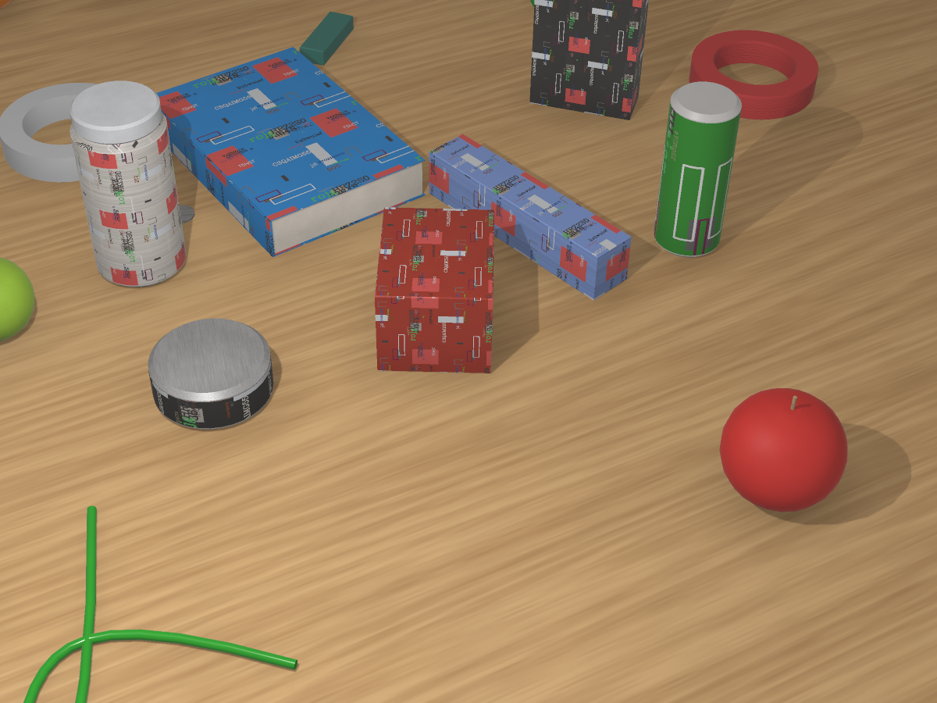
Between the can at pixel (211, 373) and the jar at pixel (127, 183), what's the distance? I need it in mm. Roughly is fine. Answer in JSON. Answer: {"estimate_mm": 160}
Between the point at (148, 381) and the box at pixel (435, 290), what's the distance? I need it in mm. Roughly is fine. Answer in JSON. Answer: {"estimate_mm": 218}
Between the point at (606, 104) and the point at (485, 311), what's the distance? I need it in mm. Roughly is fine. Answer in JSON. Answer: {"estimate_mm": 358}
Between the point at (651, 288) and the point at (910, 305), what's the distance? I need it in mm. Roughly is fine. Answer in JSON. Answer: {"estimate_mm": 199}
